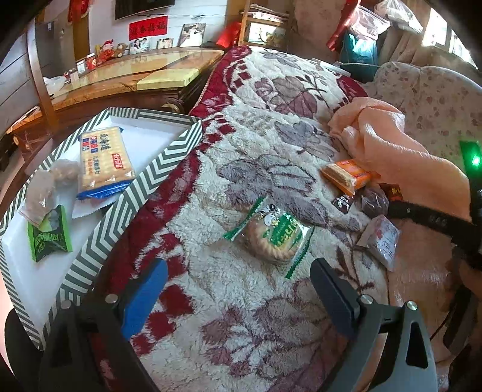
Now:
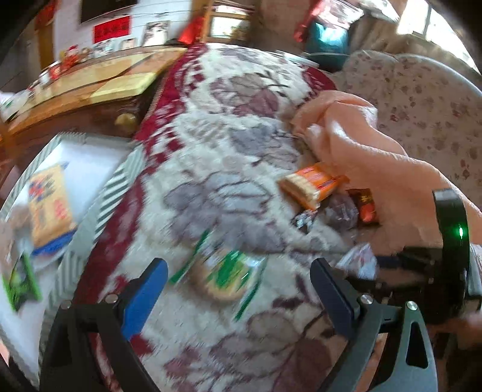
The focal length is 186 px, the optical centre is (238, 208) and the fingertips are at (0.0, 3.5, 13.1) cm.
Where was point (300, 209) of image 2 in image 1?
[339, 193]
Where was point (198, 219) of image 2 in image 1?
[252, 188]
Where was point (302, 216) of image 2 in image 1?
[341, 199]
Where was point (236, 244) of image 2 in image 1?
[287, 211]
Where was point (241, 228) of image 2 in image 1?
[290, 200]
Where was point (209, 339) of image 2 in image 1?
[255, 300]
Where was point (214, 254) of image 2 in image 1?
[270, 213]
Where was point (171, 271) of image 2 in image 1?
[224, 230]
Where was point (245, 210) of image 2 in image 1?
[293, 187]
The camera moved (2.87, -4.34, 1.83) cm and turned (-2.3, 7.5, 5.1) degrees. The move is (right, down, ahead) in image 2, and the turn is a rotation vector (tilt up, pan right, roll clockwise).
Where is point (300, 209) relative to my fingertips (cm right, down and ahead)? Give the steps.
Same point in image 1: (339, 193)
Lens distortion: too large to triangulate
Depth ≈ 23.8 cm
Right of the camera ≈ 8.3 cm
Down from the camera ≈ 0.2 cm
From the fingertips = (right, down, depth) - fingertips = (8.3, 0.2, 23.8) - (0.0, 3.5, 13.1) = (8.3, -3.3, 10.7) cm
Between the fingers? no
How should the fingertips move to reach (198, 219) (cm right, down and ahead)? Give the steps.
Same point in image 1: (252, 188)
Lens distortion: small
Without the rotation = (252, 188) rotated by (2.3, -7.5, -5.1) degrees = (225, 180)
Parallax in y = 180 - 219 = -39 px
Pixels from centre = 180 - 208 = -28 px
Depth = (focal length * move down - pixels from centre * move ahead) / parallax = (186 * (-4.34) - (-28) * 1.83) / (-39) = (-807.24 - (-51.24)) / (-39) = -756 / (-39) = 19.4 cm
Right of the camera = (x - centre x) * depth / focal length = (198 - 238) * 19.4 / 186 = -4.2 cm
Down from the camera = (y - centre y) * depth / focal length = (219 - 208) * 19.4 / 186 = 1.1 cm
From the fingertips = (right, down, depth) - fingertips = (-4.2, 1.1, 19.4) - (0.0, 3.5, 13.1) = (-4.2, -2.4, 6.3) cm
Between the fingers? no
